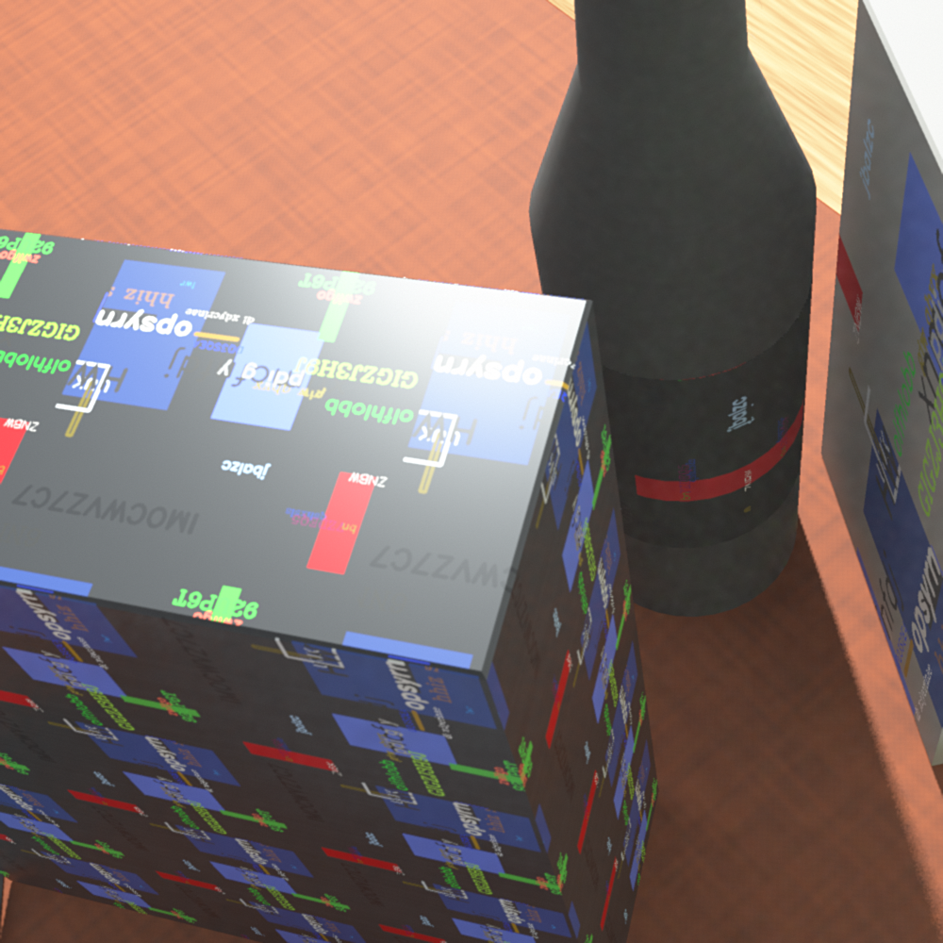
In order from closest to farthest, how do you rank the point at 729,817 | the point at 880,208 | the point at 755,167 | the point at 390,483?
the point at 390,483
the point at 755,167
the point at 880,208
the point at 729,817

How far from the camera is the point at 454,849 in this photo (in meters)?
0.267

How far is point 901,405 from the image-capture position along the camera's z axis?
338 mm

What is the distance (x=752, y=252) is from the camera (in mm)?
301

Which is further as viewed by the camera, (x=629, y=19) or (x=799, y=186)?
(x=799, y=186)

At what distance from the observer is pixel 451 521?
0.675 feet

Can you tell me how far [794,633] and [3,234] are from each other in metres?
0.249

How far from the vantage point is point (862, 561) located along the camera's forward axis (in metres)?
0.419

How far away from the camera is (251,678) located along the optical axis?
217 mm

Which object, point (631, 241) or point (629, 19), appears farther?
point (631, 241)

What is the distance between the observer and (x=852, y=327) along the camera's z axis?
1.209 feet

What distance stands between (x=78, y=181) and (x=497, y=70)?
154mm

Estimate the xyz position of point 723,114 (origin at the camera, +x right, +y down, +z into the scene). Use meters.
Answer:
(0.046, -0.066, 0.282)

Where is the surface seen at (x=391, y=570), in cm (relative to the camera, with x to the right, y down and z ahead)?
(-1.1, 1.3, 20.3)

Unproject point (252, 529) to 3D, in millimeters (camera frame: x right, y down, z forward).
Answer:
(-30, 8, 210)

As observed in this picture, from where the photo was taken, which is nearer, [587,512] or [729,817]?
[587,512]

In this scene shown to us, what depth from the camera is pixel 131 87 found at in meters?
0.567

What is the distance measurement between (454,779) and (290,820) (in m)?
0.058

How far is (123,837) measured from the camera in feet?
1.080

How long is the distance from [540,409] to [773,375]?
137 millimetres

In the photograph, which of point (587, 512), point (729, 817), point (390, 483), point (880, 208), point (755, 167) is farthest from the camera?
point (729, 817)

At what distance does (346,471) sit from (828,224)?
31.3cm

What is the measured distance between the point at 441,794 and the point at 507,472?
2.40 inches
